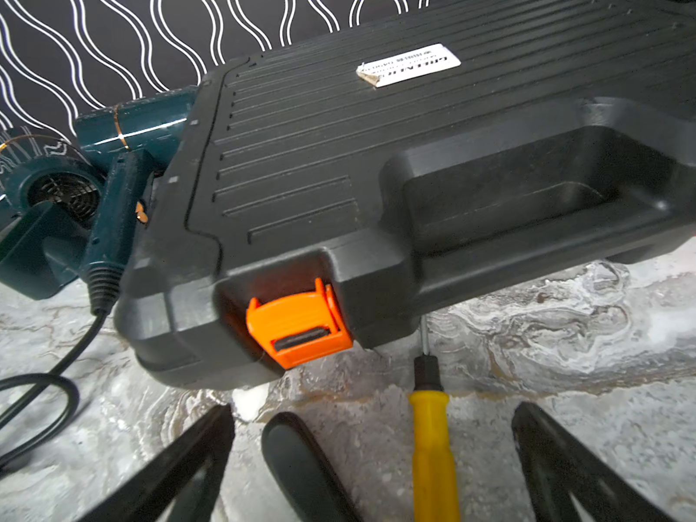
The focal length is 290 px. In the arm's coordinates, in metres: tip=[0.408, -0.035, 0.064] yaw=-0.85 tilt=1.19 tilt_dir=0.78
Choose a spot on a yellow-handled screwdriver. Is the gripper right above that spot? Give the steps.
Yellow-handled screwdriver: pixel (434, 468)
Spot straight below the gripper: (393, 454)
Error right in the picture ~ 0.017 m
Error up in the picture ~ -0.007 m
Picture right, in the arm's axes = (cos(yaw), sin(yaw)) = (cos(-0.85), sin(-0.85)) = (0.660, -0.751)
Picture up, in the arm's axes = (-sin(yaw), cos(yaw)) = (0.751, 0.660)
Move = error right * picture right + error up * picture up = 0.017 * (0.660, -0.751) + (-0.007) * (0.751, 0.660) = (0.006, -0.017) m
New position = tip + move = (0.408, -0.035) + (0.006, -0.017) = (0.414, -0.052) m
Length of the move = sqrt(0.006**2 + (-0.017)**2) = 0.018 m
Lined up (within 0.02 m)? 0.018 < 0.02, so yes
